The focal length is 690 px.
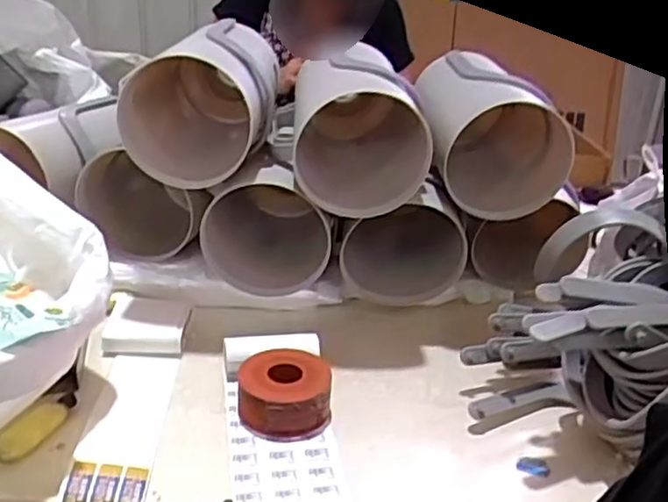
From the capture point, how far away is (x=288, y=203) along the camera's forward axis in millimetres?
1056

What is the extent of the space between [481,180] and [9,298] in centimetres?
60.0

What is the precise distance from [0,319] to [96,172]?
383mm

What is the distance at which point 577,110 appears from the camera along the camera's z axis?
235.9 centimetres

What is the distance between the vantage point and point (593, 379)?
0.726 meters

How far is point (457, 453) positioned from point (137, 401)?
0.346 m

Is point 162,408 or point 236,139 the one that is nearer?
point 162,408

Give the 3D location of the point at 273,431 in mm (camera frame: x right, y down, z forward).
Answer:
(-63, 185, 714)

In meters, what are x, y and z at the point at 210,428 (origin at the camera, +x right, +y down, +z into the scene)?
(-0.129, 0.185, 0.726)

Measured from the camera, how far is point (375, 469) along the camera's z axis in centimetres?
68.2

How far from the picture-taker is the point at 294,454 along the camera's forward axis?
695 millimetres

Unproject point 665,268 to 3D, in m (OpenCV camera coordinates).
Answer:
(0.345, 0.019, 0.723)

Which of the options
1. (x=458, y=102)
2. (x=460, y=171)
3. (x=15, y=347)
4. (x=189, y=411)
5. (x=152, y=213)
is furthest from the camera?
(x=152, y=213)

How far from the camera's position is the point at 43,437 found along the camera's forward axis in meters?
0.692

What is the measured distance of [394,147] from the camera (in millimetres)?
927

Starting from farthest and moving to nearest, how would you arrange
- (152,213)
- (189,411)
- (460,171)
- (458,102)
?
(152,213), (460,171), (458,102), (189,411)

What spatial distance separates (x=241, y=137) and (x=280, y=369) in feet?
1.295

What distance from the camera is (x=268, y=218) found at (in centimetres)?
107.2

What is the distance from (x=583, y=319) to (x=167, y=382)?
0.457 meters

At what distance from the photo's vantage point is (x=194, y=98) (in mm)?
1003

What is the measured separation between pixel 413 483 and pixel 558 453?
0.546 feet

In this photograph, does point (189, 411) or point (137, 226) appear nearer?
point (189, 411)

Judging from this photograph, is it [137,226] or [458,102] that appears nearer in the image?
[458,102]
